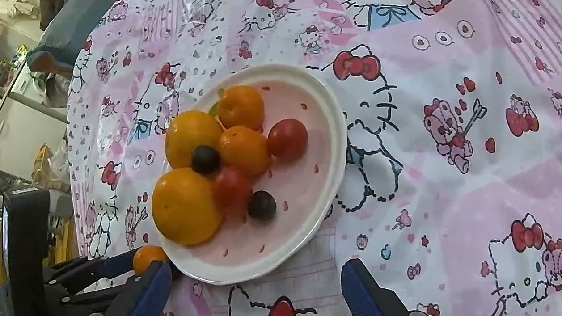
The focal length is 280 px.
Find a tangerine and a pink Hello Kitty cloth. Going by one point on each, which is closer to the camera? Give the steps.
Tangerine: at (186, 214), depth ≈ 20.8 cm
Pink Hello Kitty cloth: at (464, 34), depth ≈ 14.3 cm
Compare the depths: 14.3 < 20.8
Answer: pink Hello Kitty cloth
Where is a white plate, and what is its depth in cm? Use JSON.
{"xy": [243, 252], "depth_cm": 21.1}
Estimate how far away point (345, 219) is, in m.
0.177
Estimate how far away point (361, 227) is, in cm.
16.7
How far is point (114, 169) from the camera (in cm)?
34.2
